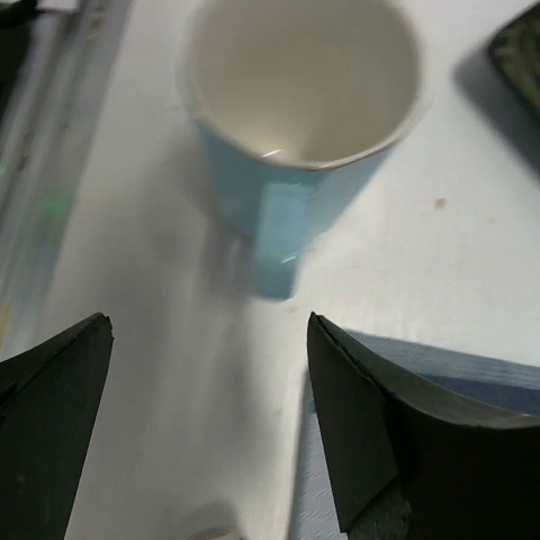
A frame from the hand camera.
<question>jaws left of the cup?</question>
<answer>yes</answer>
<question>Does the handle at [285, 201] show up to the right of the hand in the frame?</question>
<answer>yes</answer>
